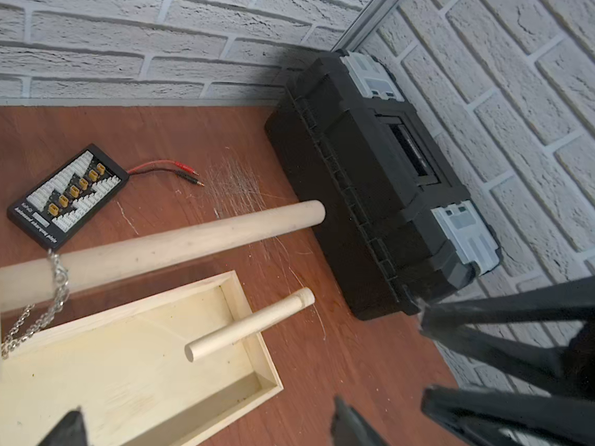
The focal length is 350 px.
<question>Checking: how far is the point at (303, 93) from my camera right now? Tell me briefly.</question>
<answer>The range from the camera to the point at (303, 93) is 62.4 centimeters.</answer>
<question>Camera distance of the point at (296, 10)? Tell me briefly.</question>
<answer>Measured from the camera, the point at (296, 10) is 62.8 centimeters away.</answer>
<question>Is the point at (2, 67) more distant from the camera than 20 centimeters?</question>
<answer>yes</answer>
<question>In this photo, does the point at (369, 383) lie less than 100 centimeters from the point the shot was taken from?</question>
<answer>yes</answer>
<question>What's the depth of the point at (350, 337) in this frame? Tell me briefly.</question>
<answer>From where the picture was taken, the point at (350, 337) is about 60.6 centimeters away.</answer>
